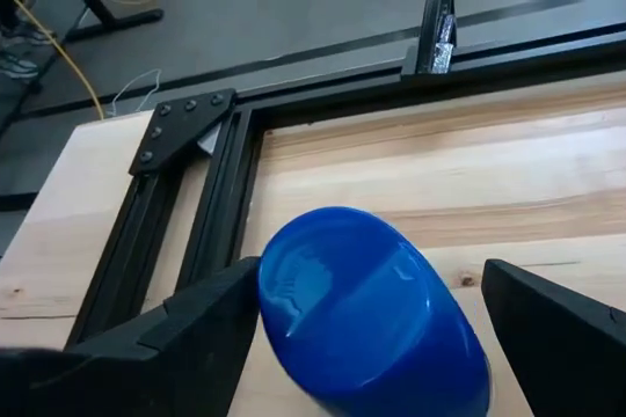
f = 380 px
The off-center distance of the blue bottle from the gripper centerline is 4 mm left.
